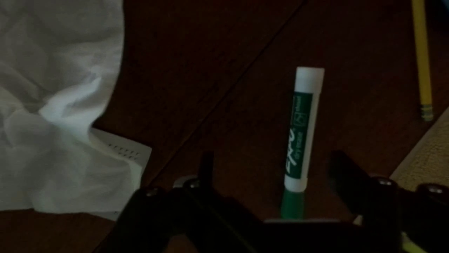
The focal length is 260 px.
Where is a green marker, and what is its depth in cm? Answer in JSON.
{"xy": [302, 136], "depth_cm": 18.5}
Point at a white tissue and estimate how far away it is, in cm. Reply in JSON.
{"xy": [62, 140], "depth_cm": 16.1}
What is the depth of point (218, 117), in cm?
18.8
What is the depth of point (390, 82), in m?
0.204
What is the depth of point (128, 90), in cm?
17.3
